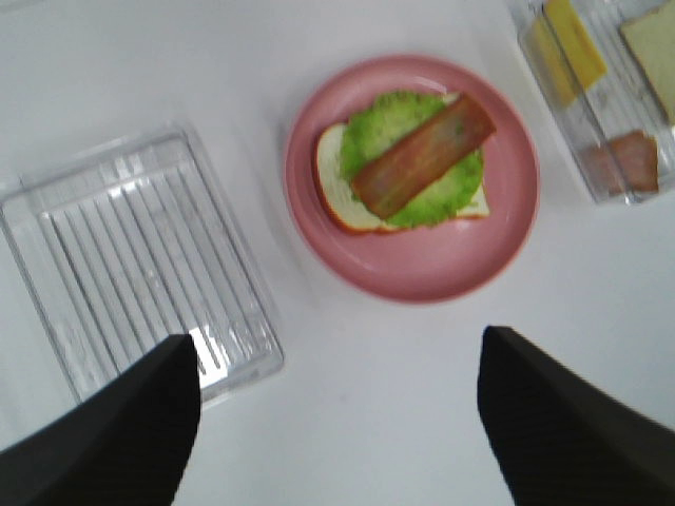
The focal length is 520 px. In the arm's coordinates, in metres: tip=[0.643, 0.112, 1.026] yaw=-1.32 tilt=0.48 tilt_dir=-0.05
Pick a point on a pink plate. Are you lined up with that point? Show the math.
Pink plate: at (439, 263)
Spot straight below the gripper: (270, 304)
Gap right in the picture ≈ 0.138 m
Gap up in the picture ≈ 0.036 m
Picture right, in the arm's axes = (cos(yaw), sin(yaw)) = (cos(-1.32), sin(-1.32)) = (0.248, -0.969)
Picture up, in the arm's axes = (-sin(yaw), cos(yaw)) = (0.969, 0.248)
Move = gap right × picture right + gap up × picture up = 0.138 × (0.248, -0.969) + 0.036 × (0.969, 0.248) = (0.069, -0.125) m
New position = tip + move = (0.643, 0.112) + (0.069, -0.125) = (0.712, -0.013) m
Length of the move = √(0.069² + (-0.125)²) = 0.143 m
Lined up (within 0.02 m)? 0.143 ≥ 0.02, so no
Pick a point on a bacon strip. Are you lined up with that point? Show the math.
Bacon strip: at (385, 185)
Spot straight below the gripper: (270, 304)
Gap right in the picture ≈ 0.086 m
Gap up in the picture ≈ 0.095 m
Picture right, in the arm's axes = (cos(yaw), sin(yaw)) = (cos(-1.32), sin(-1.32)) = (0.248, -0.969)
Picture up, in the arm's axes = (-sin(yaw), cos(yaw)) = (0.969, 0.248)
Move = gap right × picture right + gap up × picture up = 0.086 × (0.248, -0.969) + 0.095 × (0.969, 0.248) = (0.113, -0.060) m
New position = tip + move = (0.643, 0.112) + (0.113, -0.060) = (0.756, 0.052) m
Length of the move = √(0.113² + (-0.060)²) = 0.128 m
Lined up (within 0.02 m)? 0.128 ≥ 0.02, so no
